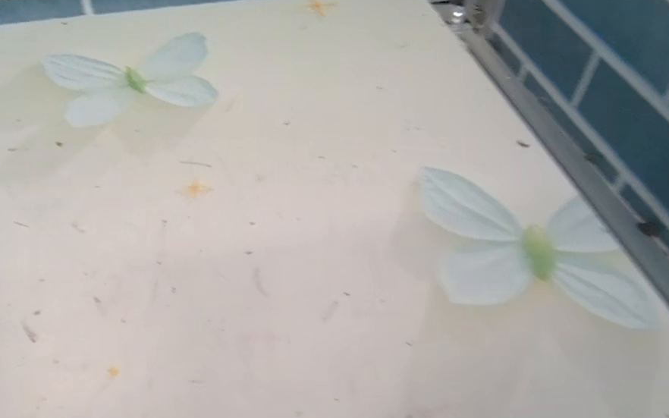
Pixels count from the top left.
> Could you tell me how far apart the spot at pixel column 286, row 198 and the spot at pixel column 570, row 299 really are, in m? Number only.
0.128
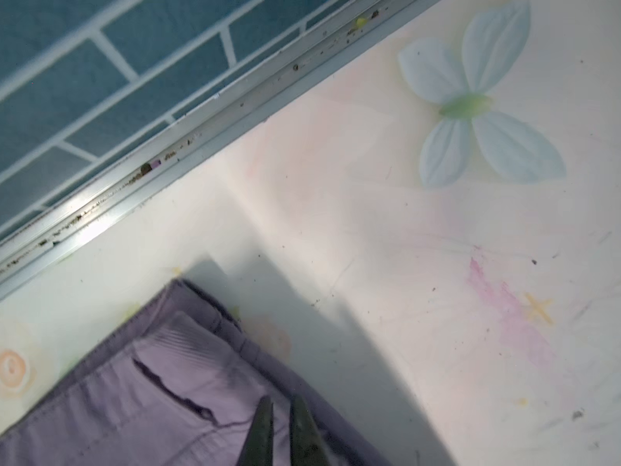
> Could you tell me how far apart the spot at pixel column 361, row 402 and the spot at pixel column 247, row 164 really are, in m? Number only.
0.159
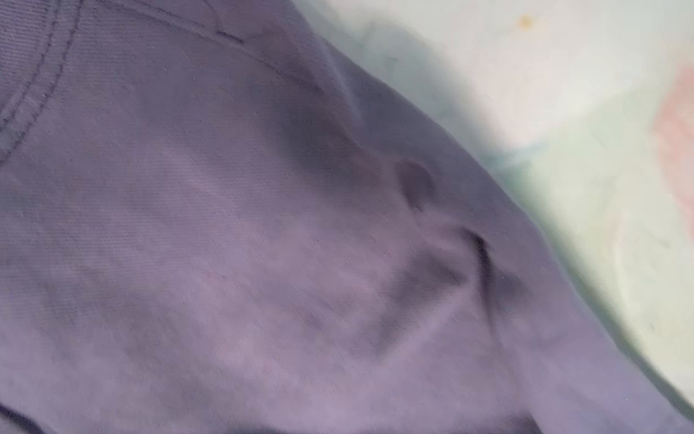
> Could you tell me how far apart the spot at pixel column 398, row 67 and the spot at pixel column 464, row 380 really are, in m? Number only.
0.135
